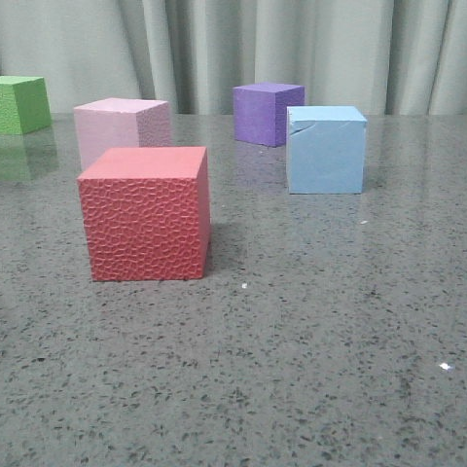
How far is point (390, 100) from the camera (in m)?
0.723
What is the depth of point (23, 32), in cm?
68.3
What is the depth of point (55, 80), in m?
0.698
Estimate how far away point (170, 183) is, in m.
0.245
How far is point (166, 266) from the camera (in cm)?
26.1
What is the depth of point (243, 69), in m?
0.778
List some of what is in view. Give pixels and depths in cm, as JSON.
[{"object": "red textured foam cube", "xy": [144, 210], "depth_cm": 24.9}, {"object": "grey curtain backdrop", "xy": [408, 57], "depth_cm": 68.6}, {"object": "dark purple foam cube", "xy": [259, 110], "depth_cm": 52.3}]
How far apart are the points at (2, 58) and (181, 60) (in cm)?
26.0
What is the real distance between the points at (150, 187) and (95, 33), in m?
0.507
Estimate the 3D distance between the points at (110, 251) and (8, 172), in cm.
42.0
